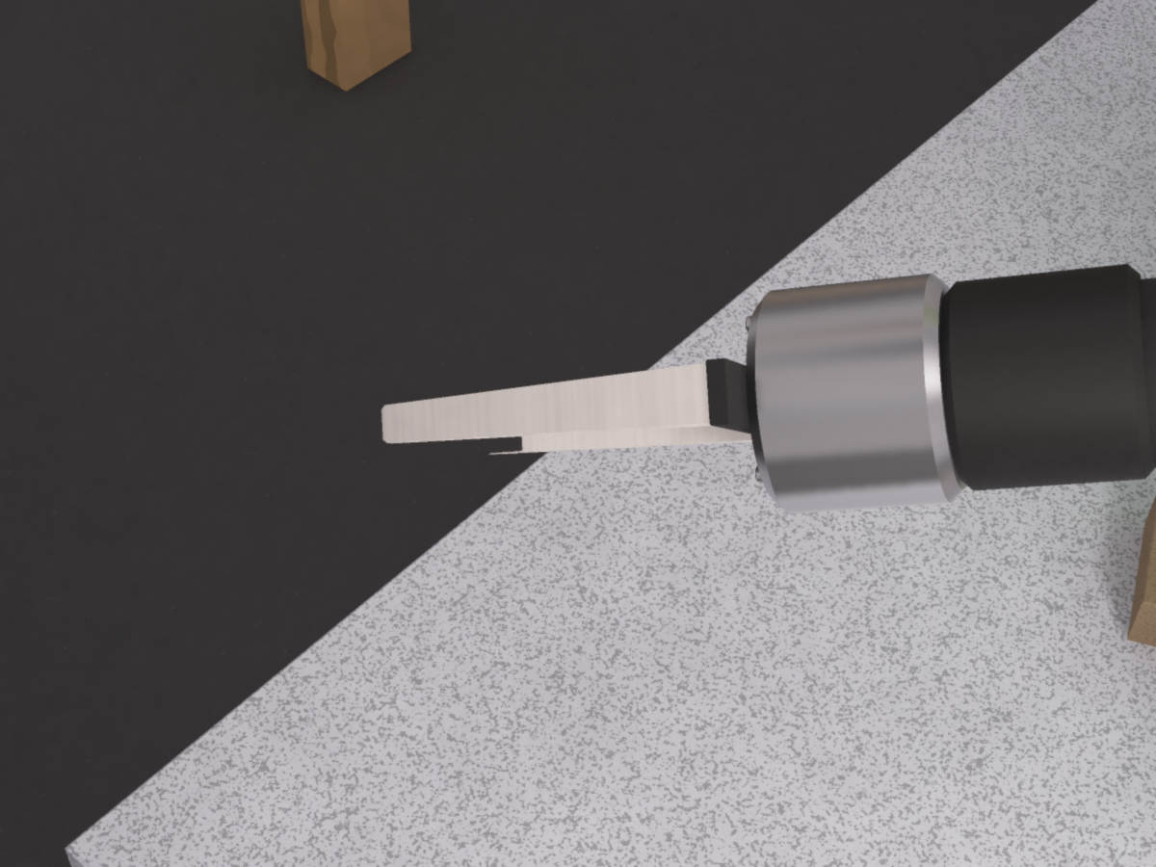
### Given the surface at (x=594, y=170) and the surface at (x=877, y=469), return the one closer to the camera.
surface at (x=877, y=469)

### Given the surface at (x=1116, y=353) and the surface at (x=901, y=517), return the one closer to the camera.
surface at (x=1116, y=353)

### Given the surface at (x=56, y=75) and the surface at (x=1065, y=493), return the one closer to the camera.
surface at (x=1065, y=493)

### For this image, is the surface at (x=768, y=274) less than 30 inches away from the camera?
No.

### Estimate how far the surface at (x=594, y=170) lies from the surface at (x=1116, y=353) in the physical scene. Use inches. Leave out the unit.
72.0

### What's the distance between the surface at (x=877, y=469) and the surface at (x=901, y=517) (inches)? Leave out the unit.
19.3

